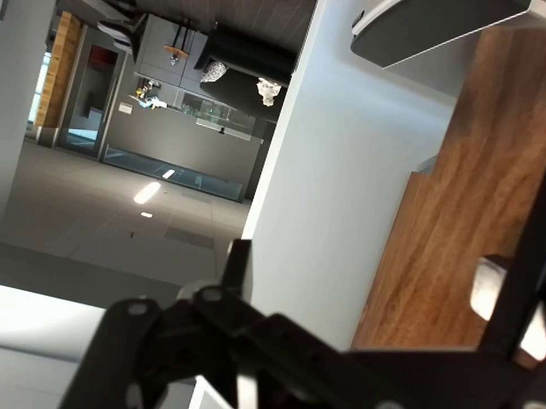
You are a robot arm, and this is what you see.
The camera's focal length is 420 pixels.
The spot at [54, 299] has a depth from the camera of 2.06 m.
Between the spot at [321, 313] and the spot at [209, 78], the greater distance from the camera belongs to the spot at [209, 78].
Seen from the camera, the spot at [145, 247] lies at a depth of 3.89 m.
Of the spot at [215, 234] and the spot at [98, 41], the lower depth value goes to the spot at [215, 234].
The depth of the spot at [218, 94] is 5.83 m.
